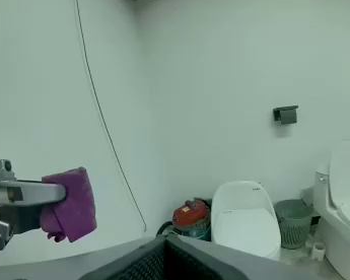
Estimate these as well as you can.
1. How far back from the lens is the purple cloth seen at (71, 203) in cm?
About 19 centimeters
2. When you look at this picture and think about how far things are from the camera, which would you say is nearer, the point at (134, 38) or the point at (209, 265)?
The point at (209, 265)
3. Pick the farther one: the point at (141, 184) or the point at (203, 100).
The point at (203, 100)
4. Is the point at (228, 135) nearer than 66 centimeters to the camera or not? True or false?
False
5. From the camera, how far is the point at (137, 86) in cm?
About 126 centimeters
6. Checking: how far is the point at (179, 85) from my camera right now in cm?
About 140 centimeters
